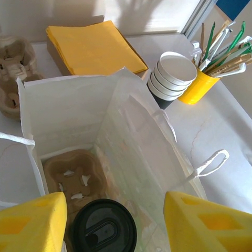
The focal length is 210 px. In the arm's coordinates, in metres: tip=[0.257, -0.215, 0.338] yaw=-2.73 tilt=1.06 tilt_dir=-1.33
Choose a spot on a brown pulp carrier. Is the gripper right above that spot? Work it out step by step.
Brown pulp carrier: at (72, 173)
Going straight down, the gripper lands at: (69, 240)
Error right in the image ≈ 0.002 m
Error up in the image ≈ 0.128 m
Image right, in the arm's axes = (cos(yaw), sin(yaw)) = (cos(-2.73), sin(-2.73)) = (-0.916, -0.400)
Image up, in the arm's axes = (-sin(yaw), cos(yaw)) = (0.400, -0.916)
Move = error right × image right + error up × image up = 0.002 × (-0.916, -0.400) + 0.128 × (0.400, -0.916) = (0.049, -0.118) m
Target = tip + move = (0.257, -0.215) + (0.049, -0.118) = (0.306, -0.333) m
Length of the move = √(0.049² + (-0.118)²) = 0.128 m
Lined up (within 0.02 m)? 0.128 ≥ 0.02, so no
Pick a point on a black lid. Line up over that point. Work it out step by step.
Black lid: at (103, 228)
Going straight down, the gripper lands at: (69, 240)
Error right in the image ≈ 0.041 m
Error up in the image ≈ 0.014 m
Image right, in the arm's axes = (cos(yaw), sin(yaw)) = (cos(-2.73), sin(-2.73)) = (-0.916, -0.400)
Image up, in the arm's axes = (-sin(yaw), cos(yaw)) = (0.400, -0.916)
Move = error right × image right + error up × image up = 0.041 × (-0.916, -0.400) + 0.014 × (0.400, -0.916) = (-0.032, -0.029) m
Target = tip + move = (0.257, -0.215) + (-0.032, -0.029) = (0.225, -0.244) m
Length of the move = √((-0.032)² + (-0.029)²) = 0.043 m
Lined up before moving (within 0.02 m)? 0.043 ≥ 0.02, so no
